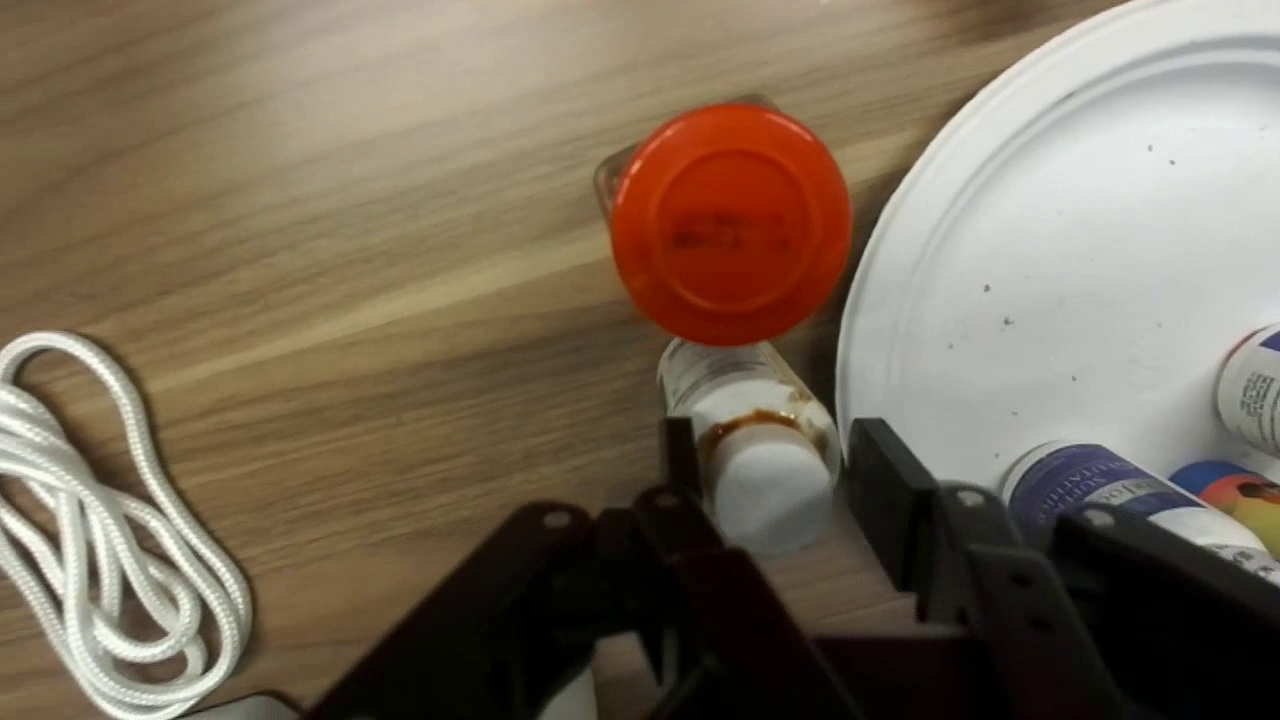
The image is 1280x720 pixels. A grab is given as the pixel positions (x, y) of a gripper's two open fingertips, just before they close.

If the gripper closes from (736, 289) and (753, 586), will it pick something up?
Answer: No

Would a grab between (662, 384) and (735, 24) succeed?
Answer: Yes

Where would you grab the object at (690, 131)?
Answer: [[630, 344], [799, 82]]

